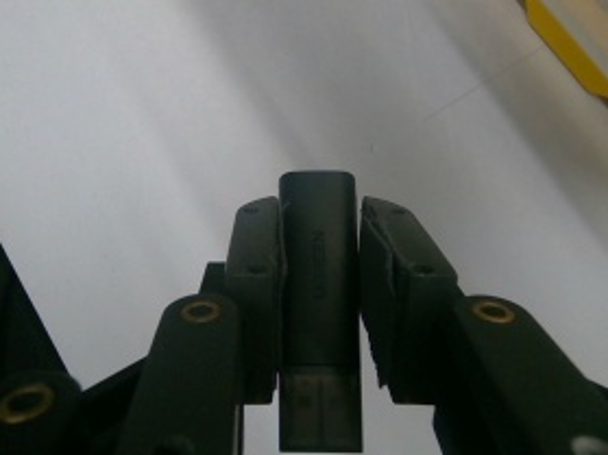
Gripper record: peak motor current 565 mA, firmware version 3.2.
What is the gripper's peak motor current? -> 565 mA
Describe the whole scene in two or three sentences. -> Two black gripper jaws reach up from the bottom of the view and pinch a dark USB stick between them. Behind them is a plain, whitish surface with soft shadows. Part of something with a yellow edge shows in the top right corner.
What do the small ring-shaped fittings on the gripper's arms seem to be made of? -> They seem to be made of brass-coloured metal.
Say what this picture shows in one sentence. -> A dark gripper holds a black USB stick upright in the frame between its two jaws, above a pale surface.
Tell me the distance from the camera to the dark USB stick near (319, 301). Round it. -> 10 centimetres
